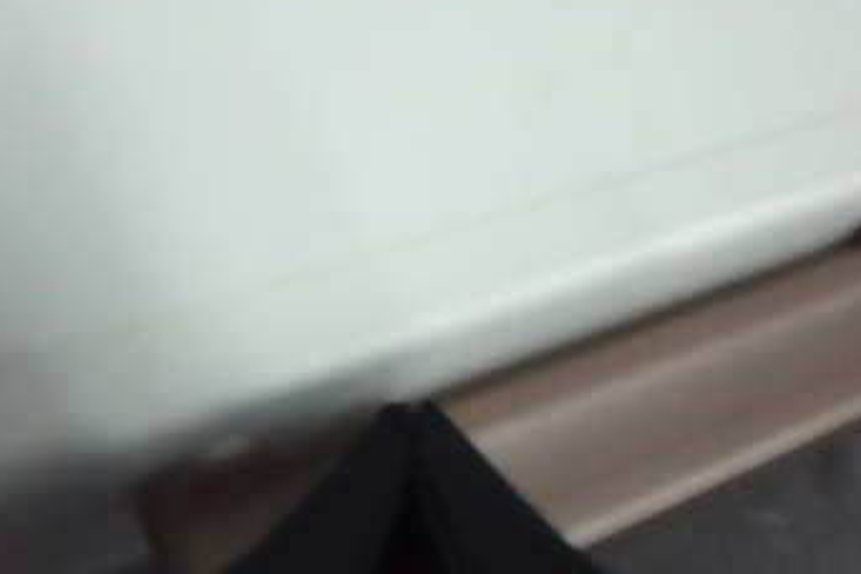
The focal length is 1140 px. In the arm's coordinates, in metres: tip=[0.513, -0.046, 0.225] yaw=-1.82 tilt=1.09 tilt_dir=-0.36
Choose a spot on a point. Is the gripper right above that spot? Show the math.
Point: pixel (401, 426)
Going straight down, the gripper lands at: (410, 507)
Offset right in the picture ≈ -0.002 m
Offset up in the picture ≈ 0.004 m
Picture right, in the arm's axes = (cos(yaw), sin(yaw)) = (cos(-1.82), sin(-1.82)) = (-0.247, -0.969)
Picture up, in the arm's axes = (-sin(yaw), cos(yaw)) = (0.969, -0.247)
Move = offset right × picture right + offset up × picture up = -0.002 × (-0.247, -0.969) + 0.004 × (0.969, -0.247) = (0.004, 0.001) m
Target = tip + move = (0.513, -0.046) + (0.004, 0.001) = (0.517, -0.045) m
Length of the move = √(0.004² + 0.001²) = 0.004 m
Lined up (within 0.02 m)? 0.004 < 0.02, so yes
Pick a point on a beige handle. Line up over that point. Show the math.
Beige handle: pixel (746, 376)
Going straight down, the gripper lands at: (410, 507)
Offset right in the picture ≈ 0.052 m
Offset up in the picture ≈ 0.031 m
Picture right, in the arm's axes = (cos(yaw), sin(yaw)) = (cos(-1.82), sin(-1.82)) = (-0.247, -0.969)
Picture up, in the arm's axes = (-sin(yaw), cos(yaw)) = (0.969, -0.247)
Move = offset right × picture right + offset up × picture up = 0.052 × (-0.247, -0.969) + 0.031 × (0.969, -0.247) = (0.017, -0.058) m
Target = tip + move = (0.513, -0.046) + (0.017, -0.058) = (0.530, -0.104) m
Length of the move = √(0.017² + (-0.058)²) = 0.060 m
Lined up before moving (within 0.02 m)? 0.060 ≥ 0.02, so no
